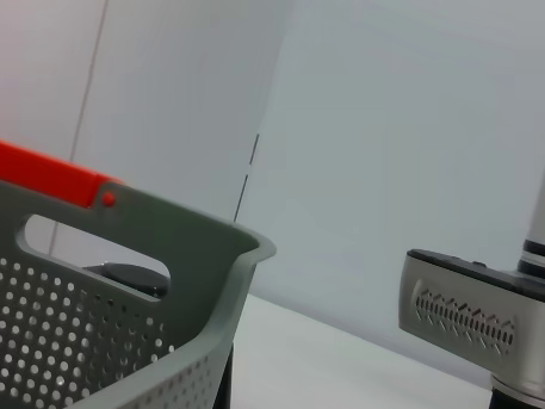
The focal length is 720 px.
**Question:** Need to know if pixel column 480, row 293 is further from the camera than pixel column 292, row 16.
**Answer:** No

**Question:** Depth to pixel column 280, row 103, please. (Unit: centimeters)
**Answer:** 94 cm

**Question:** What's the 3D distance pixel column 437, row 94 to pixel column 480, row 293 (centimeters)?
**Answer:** 53 cm

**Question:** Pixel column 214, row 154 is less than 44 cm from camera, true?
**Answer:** No

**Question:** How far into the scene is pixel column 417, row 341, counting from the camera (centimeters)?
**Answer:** 90 cm

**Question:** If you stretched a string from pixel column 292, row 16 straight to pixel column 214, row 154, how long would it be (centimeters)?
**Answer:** 21 cm

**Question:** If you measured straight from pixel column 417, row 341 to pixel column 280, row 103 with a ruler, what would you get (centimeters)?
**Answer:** 35 cm

